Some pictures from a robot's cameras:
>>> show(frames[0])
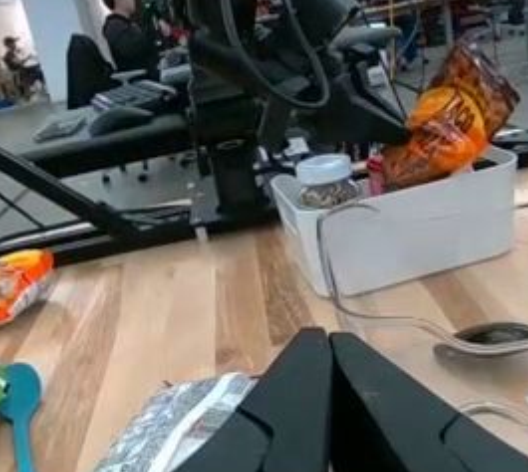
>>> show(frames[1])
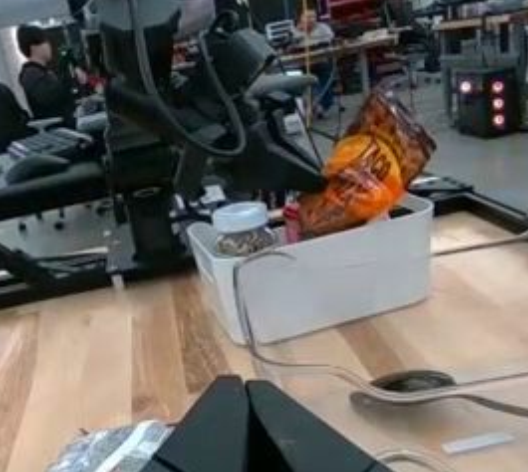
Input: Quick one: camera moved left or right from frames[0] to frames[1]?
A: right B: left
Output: A: right
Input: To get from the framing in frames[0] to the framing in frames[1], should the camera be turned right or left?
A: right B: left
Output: A: right
